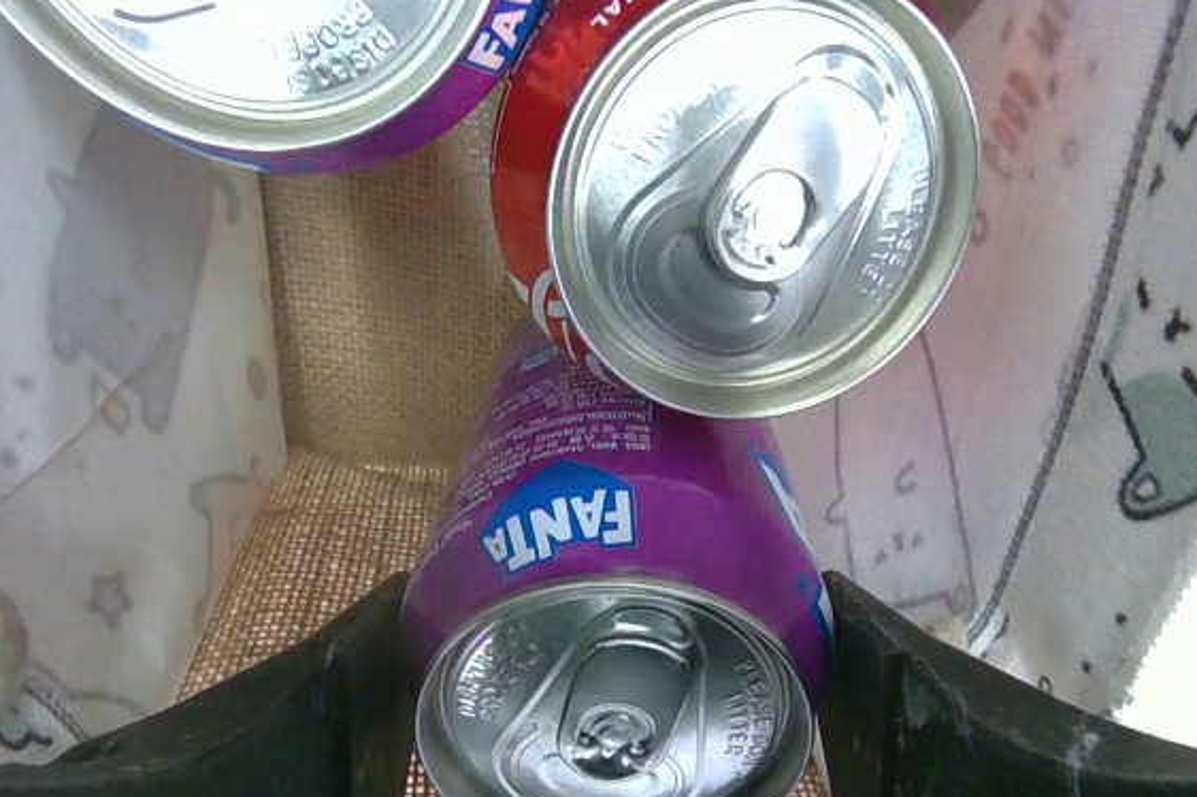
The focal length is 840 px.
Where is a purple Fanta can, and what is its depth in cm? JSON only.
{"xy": [618, 619], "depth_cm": 10.6}
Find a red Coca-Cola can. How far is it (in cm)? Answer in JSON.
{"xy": [735, 156], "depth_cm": 9.8}
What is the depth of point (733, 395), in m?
0.117
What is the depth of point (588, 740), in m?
0.112
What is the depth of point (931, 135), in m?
0.102
